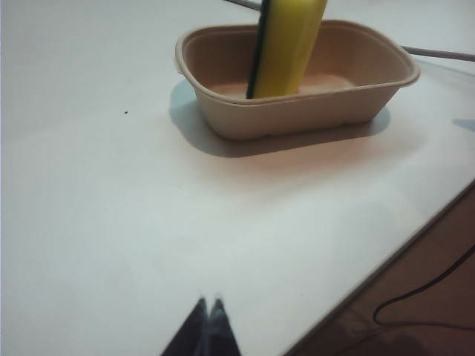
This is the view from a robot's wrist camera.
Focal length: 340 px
Q1. How far laterally do the gripper fingers have to travel to be aligned with the box near [297, 111]? Use centimetres.
A1. 4.7cm to the right

Q2. Robot self-check: advance 10cm in gripper direction; still short of the box near [297, 111]? Reply YES or NO.
A2. YES

